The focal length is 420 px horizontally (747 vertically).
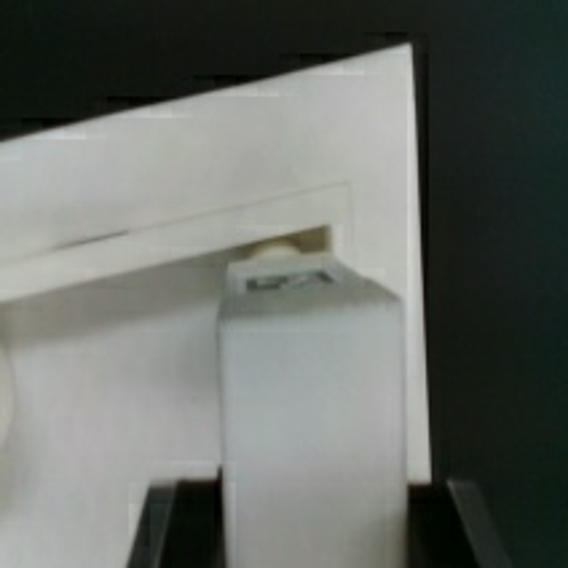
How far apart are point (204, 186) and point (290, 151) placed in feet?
0.086

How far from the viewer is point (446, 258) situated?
6.19 inches

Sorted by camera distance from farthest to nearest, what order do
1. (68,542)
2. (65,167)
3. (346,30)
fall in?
(68,542)
(346,30)
(65,167)

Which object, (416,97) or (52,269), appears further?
(416,97)

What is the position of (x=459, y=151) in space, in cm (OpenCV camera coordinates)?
(6.3, -2.7, 15.3)

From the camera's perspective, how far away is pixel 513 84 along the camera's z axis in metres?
0.150

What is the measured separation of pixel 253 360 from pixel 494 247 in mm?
121

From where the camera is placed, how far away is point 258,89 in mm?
123

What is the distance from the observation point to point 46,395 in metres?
0.162

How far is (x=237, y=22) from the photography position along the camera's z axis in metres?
0.149

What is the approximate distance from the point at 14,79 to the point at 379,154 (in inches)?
5.09

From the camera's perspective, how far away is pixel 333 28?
0.487ft

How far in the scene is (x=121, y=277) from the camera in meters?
0.156

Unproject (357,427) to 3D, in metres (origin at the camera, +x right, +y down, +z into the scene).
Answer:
(0.012, 0.013, 0.070)

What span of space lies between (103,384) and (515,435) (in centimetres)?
15.9

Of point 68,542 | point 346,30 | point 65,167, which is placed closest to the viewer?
point 65,167

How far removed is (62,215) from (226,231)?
49mm

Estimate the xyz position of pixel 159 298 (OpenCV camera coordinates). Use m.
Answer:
(-0.046, 0.003, 0.157)

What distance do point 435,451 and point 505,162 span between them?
0.217 feet

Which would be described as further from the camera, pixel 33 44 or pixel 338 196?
pixel 33 44

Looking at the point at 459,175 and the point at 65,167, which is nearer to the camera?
the point at 65,167

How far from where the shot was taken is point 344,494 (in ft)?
0.235

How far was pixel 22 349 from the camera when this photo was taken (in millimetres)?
160
